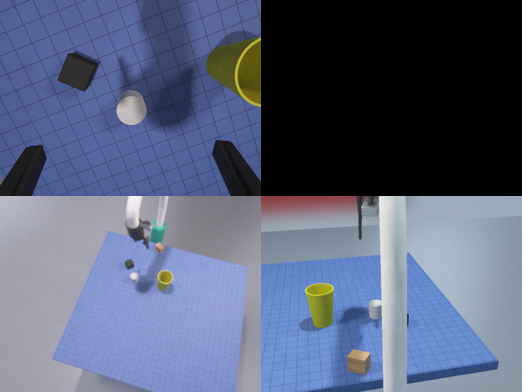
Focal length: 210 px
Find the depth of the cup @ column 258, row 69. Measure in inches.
About 11.6 in.

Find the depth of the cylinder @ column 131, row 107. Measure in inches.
About 11.9 in.

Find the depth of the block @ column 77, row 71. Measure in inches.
About 11.5 in.

